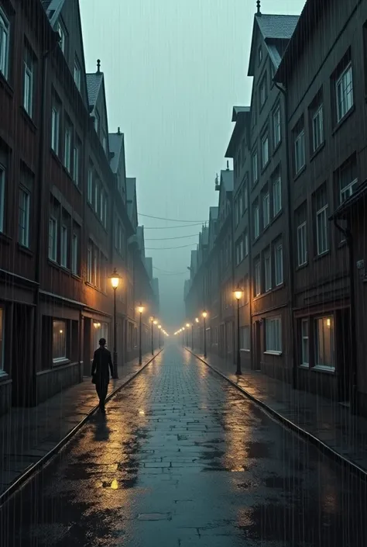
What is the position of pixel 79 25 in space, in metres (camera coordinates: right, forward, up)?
(-4.29, 22.62, 10.18)

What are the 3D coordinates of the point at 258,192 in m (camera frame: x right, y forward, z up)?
(3.81, 27.97, 4.14)

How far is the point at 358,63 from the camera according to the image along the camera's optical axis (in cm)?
1325

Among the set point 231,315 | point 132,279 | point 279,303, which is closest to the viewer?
point 279,303

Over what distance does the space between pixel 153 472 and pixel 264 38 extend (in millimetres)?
22925

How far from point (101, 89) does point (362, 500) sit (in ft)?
87.6

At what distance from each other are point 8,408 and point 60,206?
7710 millimetres

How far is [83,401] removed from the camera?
15531 mm

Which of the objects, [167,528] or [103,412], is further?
[103,412]

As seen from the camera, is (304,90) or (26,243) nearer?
(26,243)

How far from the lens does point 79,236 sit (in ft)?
72.9

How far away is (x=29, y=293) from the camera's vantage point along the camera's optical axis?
14.4 meters

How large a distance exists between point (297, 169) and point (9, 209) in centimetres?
1116

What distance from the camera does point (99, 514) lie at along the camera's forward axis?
5.88 metres

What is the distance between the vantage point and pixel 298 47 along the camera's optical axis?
19109 millimetres

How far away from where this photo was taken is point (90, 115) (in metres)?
25.2

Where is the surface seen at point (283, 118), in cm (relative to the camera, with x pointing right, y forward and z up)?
(391, 2142, 604)

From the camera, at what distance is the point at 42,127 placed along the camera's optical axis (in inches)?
622

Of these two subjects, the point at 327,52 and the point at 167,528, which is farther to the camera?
the point at 327,52

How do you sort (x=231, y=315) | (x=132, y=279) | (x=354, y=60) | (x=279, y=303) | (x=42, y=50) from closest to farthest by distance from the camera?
(x=354, y=60)
(x=42, y=50)
(x=279, y=303)
(x=231, y=315)
(x=132, y=279)

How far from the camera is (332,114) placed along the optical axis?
51.8 feet

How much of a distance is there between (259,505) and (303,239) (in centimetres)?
1409

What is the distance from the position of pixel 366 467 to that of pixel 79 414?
7463 millimetres
